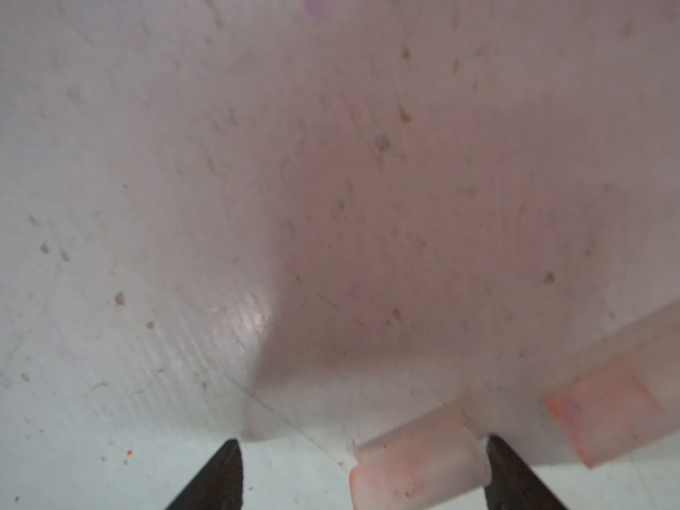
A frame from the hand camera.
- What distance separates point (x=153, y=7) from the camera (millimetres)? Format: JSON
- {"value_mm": 65}
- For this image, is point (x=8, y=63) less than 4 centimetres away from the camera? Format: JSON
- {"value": false}
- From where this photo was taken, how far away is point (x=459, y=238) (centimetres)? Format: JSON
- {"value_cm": 7.2}
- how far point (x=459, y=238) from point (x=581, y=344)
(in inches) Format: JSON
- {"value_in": 1.5}
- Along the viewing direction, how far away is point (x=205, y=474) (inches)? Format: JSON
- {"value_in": 3.2}
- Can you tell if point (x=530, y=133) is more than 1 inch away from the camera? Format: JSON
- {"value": true}
